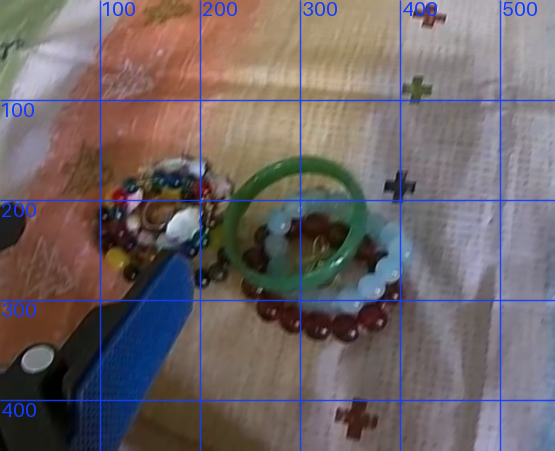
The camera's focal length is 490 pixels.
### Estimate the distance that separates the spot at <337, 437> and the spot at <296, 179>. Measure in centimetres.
13.3

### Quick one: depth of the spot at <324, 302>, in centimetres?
22.5

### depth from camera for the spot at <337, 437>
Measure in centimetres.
21.2

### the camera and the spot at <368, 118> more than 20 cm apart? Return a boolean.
true

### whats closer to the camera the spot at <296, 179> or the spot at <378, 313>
spot at <378, 313>

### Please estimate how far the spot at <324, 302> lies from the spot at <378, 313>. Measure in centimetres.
2.5

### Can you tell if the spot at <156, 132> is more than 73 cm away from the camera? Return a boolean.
false

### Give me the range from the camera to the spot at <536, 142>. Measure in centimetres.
22.6

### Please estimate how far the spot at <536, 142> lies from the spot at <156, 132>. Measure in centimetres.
21.9

